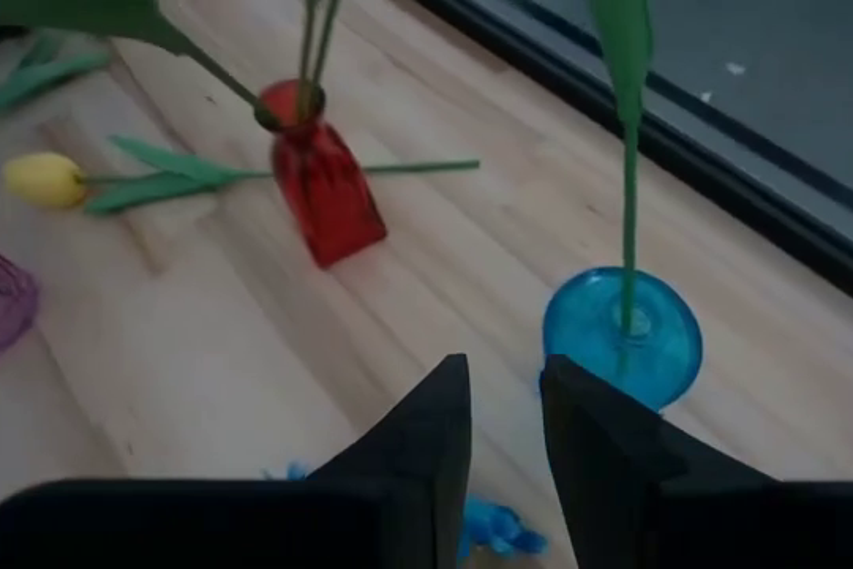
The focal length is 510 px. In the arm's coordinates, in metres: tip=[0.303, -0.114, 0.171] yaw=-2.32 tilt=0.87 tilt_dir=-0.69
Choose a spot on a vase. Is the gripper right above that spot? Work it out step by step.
Vase: pixel (318, 171)
Spot straight below the gripper: (504, 489)
Error right in the image ≈ -0.100 m
Error up in the image ≈ 0.159 m
Image right, in the arm's axes = (cos(yaw), sin(yaw)) = (cos(-2.32), sin(-2.32)) = (-0.681, -0.732)
Image up, in the arm's axes = (-sin(yaw), cos(yaw)) = (0.732, -0.681)
Move = error right × image right + error up × image up = -0.100 × (-0.681, -0.732) + 0.159 × (0.732, -0.681) = (0.184, -0.035) m
Target = tip + move = (0.303, -0.114) + (0.184, -0.035) = (0.487, -0.149) m
Length of the move = √(0.184² + (-0.035)²) = 0.187 m
Lined up (within 0.02 m)? 0.187 ≥ 0.02, so no
